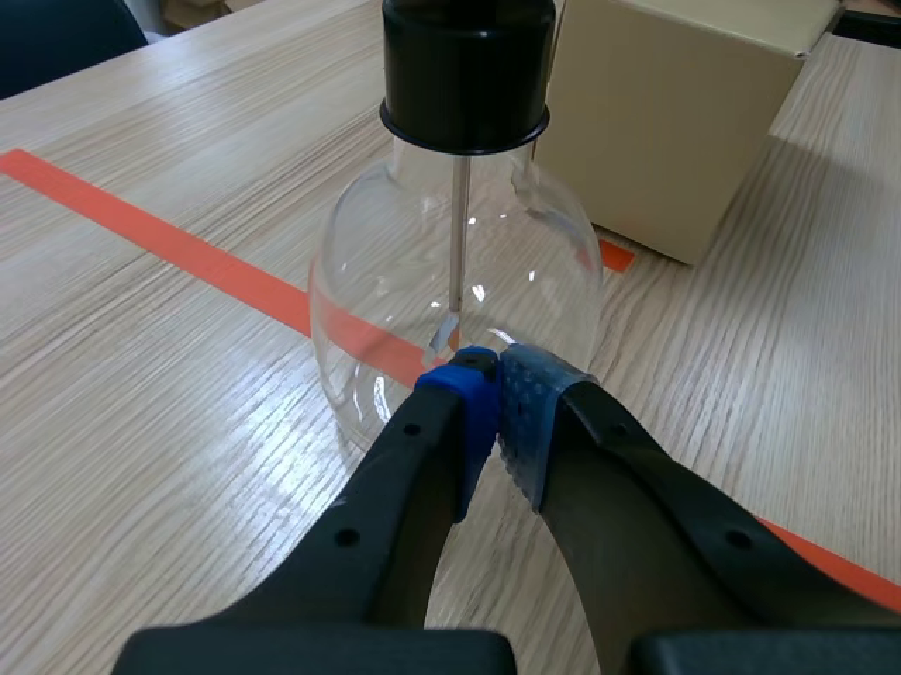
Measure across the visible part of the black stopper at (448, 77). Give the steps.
Physical size ≈ 3.4 cm
Edge pixels: (386, 77), (548, 77)
Apparent size = 548 - 386 = 162 px
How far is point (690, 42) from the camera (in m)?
0.212
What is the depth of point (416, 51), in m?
0.107
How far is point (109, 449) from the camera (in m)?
0.191
